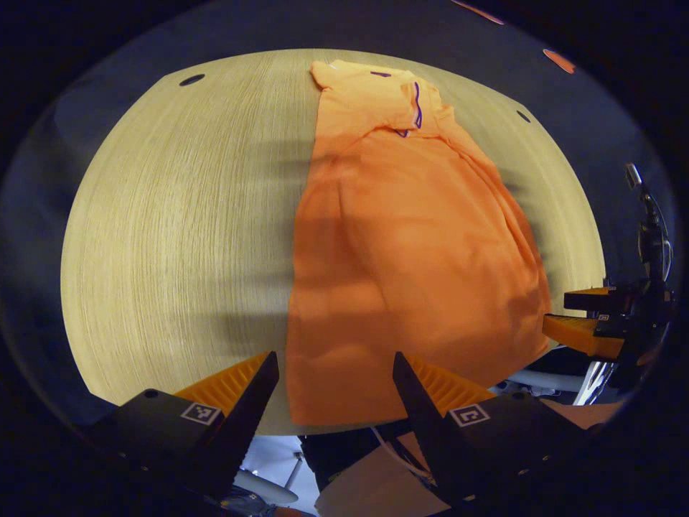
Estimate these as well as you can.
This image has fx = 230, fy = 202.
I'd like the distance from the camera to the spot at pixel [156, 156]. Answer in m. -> 0.203
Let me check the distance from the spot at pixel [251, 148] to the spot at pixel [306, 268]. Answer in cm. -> 17.3
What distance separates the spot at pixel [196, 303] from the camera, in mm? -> 182
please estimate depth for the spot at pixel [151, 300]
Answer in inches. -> 6.8
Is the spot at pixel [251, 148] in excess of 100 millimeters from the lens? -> yes
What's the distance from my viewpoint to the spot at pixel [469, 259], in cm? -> 23.3
